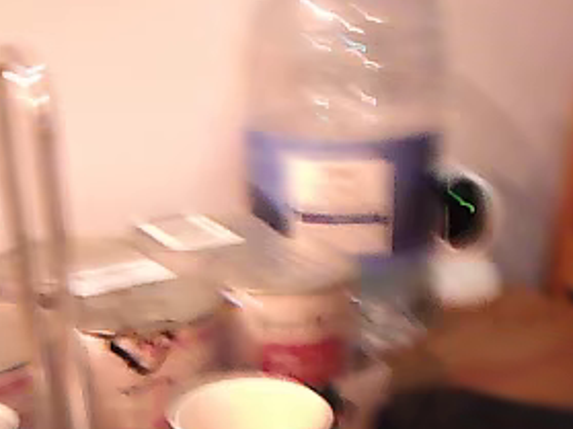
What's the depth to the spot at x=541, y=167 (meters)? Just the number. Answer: 1.038
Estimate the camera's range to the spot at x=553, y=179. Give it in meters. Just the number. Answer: 1.055
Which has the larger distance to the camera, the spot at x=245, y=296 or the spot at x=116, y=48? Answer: spot at x=116, y=48
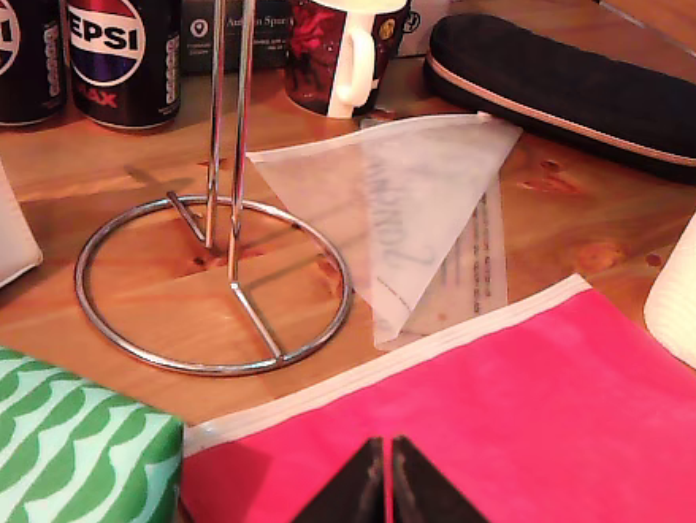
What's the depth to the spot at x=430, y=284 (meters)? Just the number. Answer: 0.360
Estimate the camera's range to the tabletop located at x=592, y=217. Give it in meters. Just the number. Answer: 0.431
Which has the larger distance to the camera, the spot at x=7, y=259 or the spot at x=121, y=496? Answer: spot at x=7, y=259
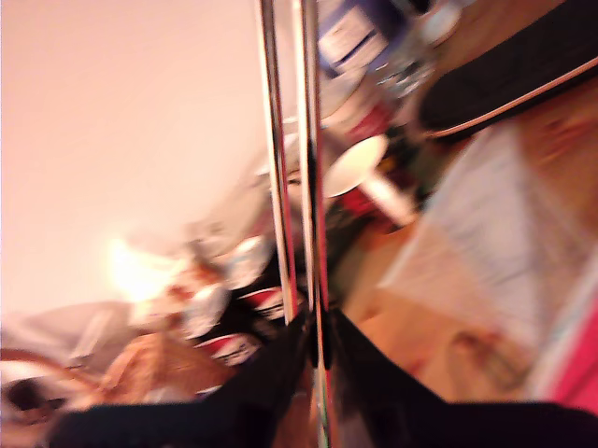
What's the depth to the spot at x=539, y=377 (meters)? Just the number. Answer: 0.255
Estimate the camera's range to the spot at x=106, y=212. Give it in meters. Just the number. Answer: 0.610
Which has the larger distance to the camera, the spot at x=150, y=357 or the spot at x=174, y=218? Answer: spot at x=174, y=218
